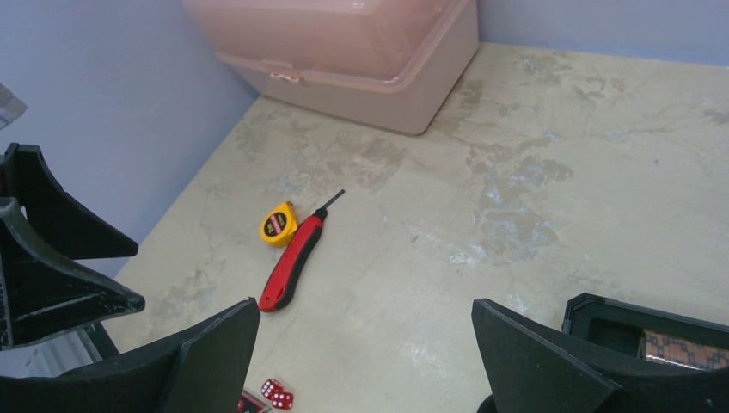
depth of the spot at 661,218 (meters): 0.363
the spot at 283,301 camera depth (meters): 0.481
the spot at 43,118 or the spot at 487,397 farther away: spot at 43,118
